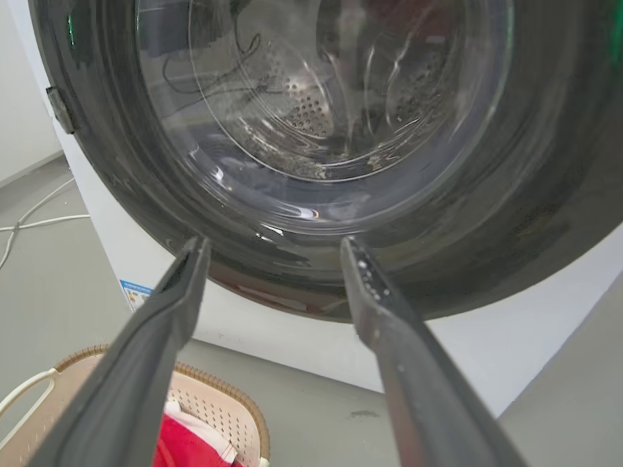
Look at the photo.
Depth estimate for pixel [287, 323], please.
18.8 inches.
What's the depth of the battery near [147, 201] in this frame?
Not visible.
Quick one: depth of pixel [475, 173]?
10.6 inches.
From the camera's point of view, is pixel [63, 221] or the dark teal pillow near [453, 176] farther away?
No dark teal pillow in view.
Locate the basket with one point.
[216, 395]
